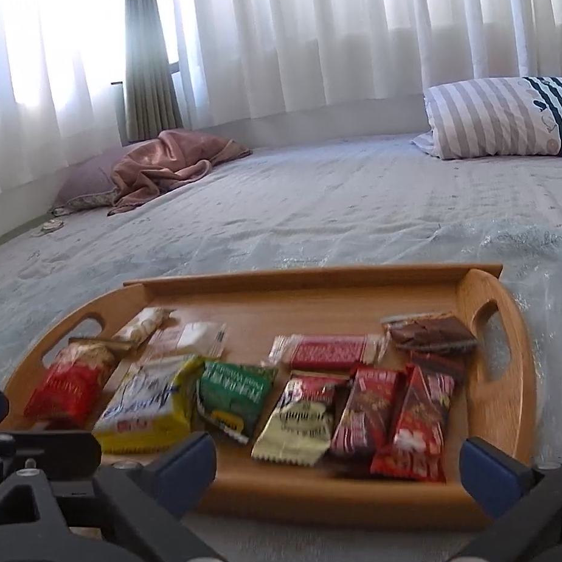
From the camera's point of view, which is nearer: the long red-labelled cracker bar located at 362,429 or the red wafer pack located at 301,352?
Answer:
The long red-labelled cracker bar is closer to the camera.
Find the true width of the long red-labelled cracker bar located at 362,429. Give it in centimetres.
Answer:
Just about 2.4 centimetres.
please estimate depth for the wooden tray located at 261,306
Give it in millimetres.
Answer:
Estimated at 386 millimetres.
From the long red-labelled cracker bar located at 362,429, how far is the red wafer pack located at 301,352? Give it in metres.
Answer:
The distance is about 0.098 metres.
